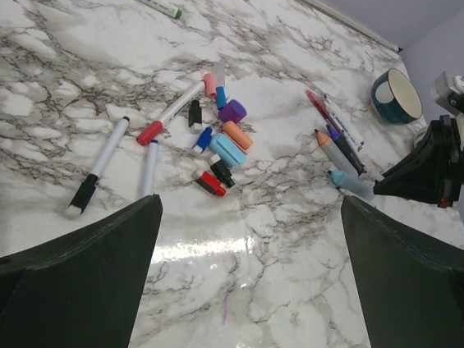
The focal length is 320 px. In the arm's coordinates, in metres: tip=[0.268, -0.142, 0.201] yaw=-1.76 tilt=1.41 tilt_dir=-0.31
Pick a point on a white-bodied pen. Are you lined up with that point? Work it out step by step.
White-bodied pen: pixel (77, 206)
Where the gripper would land, going straight down: (133, 267)
Error right in the image ≈ -0.058 m
Error up in the image ≈ 0.040 m
Image right, in the arm's axes = (cos(yaw), sin(yaw)) = (cos(-1.76), sin(-1.76)) = (-0.188, -0.982)
Image up, in the arm's axes = (-sin(yaw), cos(yaw)) = (0.982, -0.188)
Move = error right × image right + error up × image up = -0.058 × (-0.188, -0.982) + 0.040 × (0.982, -0.188) = (0.050, 0.049) m
New position = tip + move = (0.268, -0.142) + (0.050, 0.049) = (0.318, -0.093) m
Distance to move = √(0.050² + 0.049²) = 0.070 m
Lined up (within 0.02 m)? 0.070 ≥ 0.02, so no
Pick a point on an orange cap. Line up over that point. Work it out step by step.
Orange cap: pixel (243, 142)
Where the gripper would land, going straight down: (133, 267)
Error right in the image ≈ 0.095 m
Error up in the image ≈ 0.154 m
Image right, in the arm's axes = (cos(yaw), sin(yaw)) = (cos(-1.76), sin(-1.76)) = (-0.188, -0.982)
Image up, in the arm's axes = (-sin(yaw), cos(yaw)) = (0.982, -0.188)
Move = error right × image right + error up × image up = 0.095 × (-0.188, -0.982) + 0.154 × (0.982, -0.188) = (0.133, -0.122) m
New position = tip + move = (0.268, -0.142) + (0.133, -0.122) = (0.401, -0.264) m
Distance to move = √(0.133² + (-0.122)²) = 0.180 m
Lined up already (within 0.02 m)? 0.180 ≥ 0.02, so no
